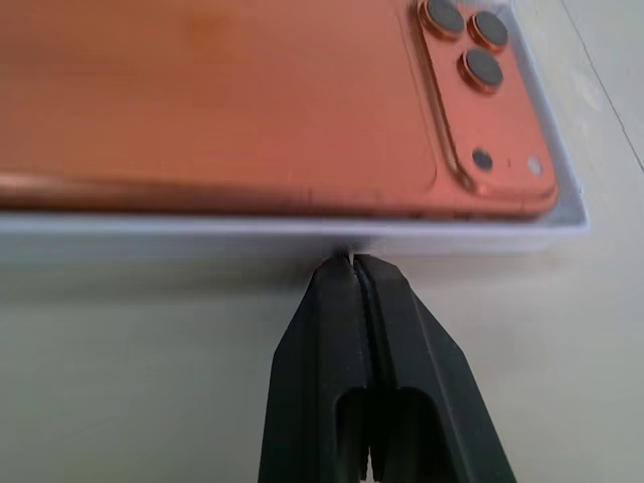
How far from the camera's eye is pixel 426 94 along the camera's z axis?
0.109 meters

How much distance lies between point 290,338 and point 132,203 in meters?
0.038

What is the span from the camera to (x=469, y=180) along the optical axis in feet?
0.331

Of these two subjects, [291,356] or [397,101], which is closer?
[291,356]

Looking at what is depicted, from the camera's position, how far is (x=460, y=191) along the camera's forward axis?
3.94 inches

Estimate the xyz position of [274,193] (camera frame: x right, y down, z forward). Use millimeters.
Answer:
(-9, -10, 80)

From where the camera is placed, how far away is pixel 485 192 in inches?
3.98

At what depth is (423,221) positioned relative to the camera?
0.319ft

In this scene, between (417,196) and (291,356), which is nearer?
(291,356)

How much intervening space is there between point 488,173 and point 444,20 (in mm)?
48

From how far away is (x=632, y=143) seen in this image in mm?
202

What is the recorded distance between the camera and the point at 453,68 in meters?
0.113

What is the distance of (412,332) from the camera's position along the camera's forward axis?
6.5cm

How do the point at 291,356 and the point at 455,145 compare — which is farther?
the point at 455,145

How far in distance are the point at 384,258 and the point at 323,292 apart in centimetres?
4.4

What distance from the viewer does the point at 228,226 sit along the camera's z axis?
8.0 centimetres

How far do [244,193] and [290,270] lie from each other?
0.026 metres

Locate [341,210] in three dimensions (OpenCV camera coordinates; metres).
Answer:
(0.005, -0.007, 0.085)

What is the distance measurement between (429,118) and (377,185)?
31mm

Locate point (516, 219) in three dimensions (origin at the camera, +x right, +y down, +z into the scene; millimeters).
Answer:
(55, -6, 109)
